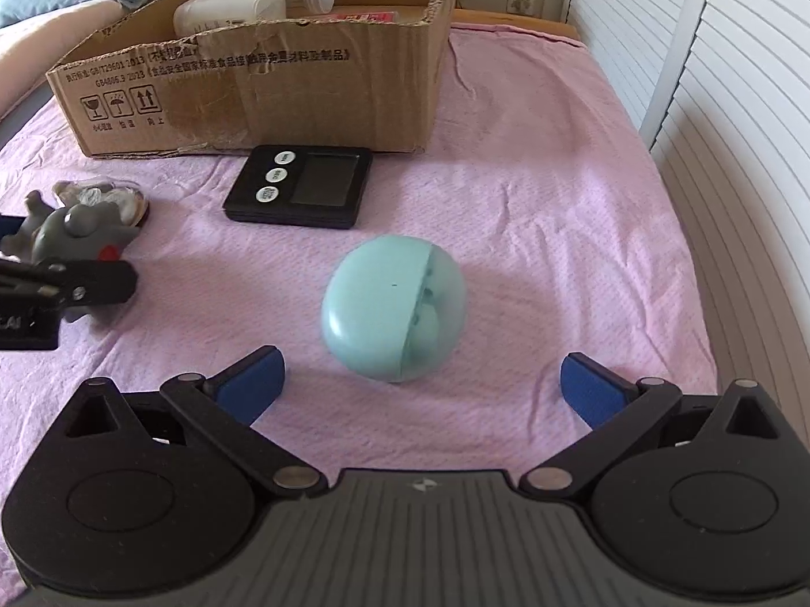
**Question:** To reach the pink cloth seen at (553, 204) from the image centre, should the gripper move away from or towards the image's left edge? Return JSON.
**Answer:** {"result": "away from"}

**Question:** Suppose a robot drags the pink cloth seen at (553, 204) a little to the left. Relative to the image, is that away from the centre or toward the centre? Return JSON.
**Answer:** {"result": "toward the centre"}

